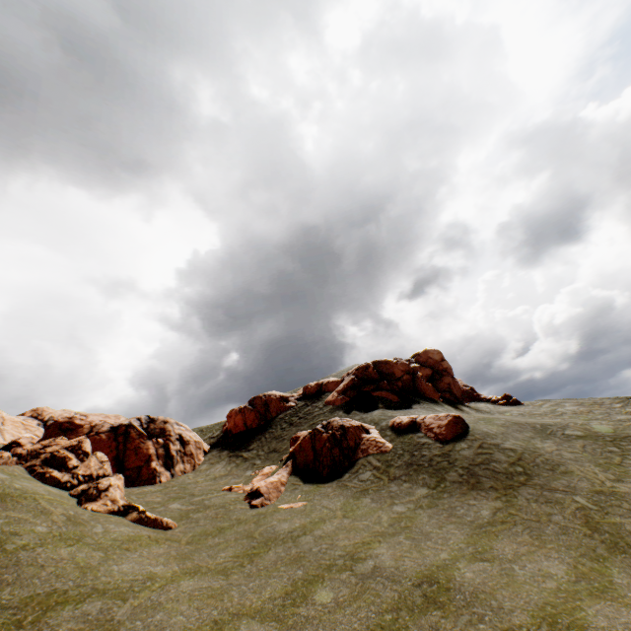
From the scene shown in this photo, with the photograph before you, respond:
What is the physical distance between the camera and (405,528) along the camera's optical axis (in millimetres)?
13008

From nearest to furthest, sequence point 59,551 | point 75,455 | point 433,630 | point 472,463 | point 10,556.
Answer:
point 433,630 → point 10,556 → point 59,551 → point 472,463 → point 75,455

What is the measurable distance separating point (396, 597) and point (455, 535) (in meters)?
4.44

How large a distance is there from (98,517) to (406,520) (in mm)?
13537

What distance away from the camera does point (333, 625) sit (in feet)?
27.2

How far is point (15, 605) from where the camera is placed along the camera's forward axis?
8445 mm

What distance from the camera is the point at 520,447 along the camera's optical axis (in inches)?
702

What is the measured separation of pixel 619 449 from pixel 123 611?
24170 millimetres

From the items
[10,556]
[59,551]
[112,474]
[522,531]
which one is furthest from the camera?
[112,474]

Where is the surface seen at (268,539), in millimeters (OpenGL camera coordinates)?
(-1970, -9437, -13273)

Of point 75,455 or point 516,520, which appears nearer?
point 516,520

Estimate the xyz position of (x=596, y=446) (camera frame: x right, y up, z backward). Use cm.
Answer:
(1624, -754, -1820)

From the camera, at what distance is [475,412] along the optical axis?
107 ft

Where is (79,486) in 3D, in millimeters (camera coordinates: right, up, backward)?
(-12782, -9260, -17078)

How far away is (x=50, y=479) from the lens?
16328 mm

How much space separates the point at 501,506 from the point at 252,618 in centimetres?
1097

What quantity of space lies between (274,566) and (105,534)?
7.11m

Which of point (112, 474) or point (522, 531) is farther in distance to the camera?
point (112, 474)

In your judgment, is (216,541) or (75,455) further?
(75,455)

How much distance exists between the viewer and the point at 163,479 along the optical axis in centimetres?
2373

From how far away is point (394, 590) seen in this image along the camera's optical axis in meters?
9.25

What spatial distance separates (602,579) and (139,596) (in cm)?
1346

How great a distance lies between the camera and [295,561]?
1147cm
